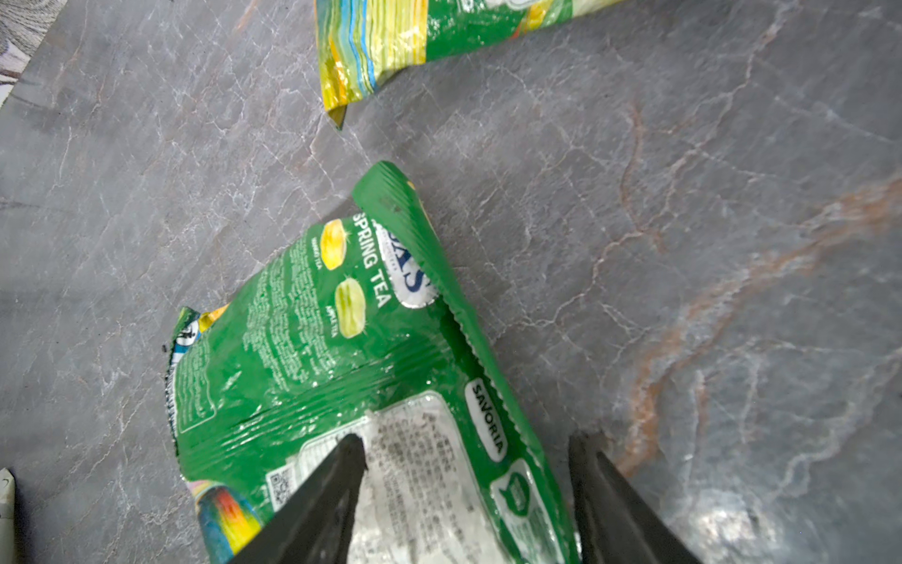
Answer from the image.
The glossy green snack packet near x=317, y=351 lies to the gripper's left.
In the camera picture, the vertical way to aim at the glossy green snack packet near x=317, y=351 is up.
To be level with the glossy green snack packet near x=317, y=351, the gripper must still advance 0.02 m.
